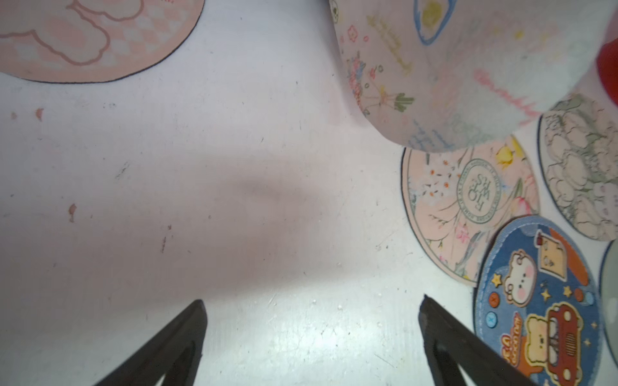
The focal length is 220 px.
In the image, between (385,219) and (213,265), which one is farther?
(385,219)

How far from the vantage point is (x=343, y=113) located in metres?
0.196

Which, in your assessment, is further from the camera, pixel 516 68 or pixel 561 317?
pixel 561 317

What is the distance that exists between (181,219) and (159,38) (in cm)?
13.0

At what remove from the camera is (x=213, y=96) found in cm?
16.8

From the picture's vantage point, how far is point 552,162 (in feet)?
0.848

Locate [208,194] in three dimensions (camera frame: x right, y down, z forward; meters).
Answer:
(-0.073, 0.003, 0.157)

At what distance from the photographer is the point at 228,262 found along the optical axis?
15.4 centimetres

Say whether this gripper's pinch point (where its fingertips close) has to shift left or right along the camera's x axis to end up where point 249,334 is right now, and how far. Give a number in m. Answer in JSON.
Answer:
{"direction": "left", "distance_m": 0.042}

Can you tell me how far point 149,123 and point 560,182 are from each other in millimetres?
427

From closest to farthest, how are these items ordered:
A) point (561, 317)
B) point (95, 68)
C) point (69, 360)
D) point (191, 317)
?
point (191, 317)
point (69, 360)
point (95, 68)
point (561, 317)

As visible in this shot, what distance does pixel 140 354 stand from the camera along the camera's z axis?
0.065 meters

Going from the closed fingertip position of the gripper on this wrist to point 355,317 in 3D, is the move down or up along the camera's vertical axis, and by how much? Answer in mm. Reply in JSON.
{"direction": "down", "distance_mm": 44}

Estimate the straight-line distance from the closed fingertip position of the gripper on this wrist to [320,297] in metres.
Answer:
0.077

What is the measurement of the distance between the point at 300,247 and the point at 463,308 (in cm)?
16.5

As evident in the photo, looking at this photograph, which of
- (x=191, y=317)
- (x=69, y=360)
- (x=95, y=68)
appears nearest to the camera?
(x=191, y=317)

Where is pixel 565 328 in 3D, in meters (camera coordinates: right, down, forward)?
(0.267, 0.136, 0.226)

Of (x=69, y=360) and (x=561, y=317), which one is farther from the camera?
(x=561, y=317)

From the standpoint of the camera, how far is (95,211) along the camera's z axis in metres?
0.138

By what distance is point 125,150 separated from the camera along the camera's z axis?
0.484 feet

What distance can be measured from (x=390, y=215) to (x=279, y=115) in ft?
0.413

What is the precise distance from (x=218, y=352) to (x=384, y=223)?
0.505ft

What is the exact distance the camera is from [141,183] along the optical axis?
0.483 feet

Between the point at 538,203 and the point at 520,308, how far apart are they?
110mm

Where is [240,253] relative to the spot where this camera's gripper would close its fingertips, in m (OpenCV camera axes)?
(-0.050, -0.007, 0.061)

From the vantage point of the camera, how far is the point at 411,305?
7.29 inches

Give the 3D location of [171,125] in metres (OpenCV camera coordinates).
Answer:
(-0.101, -0.044, 0.157)
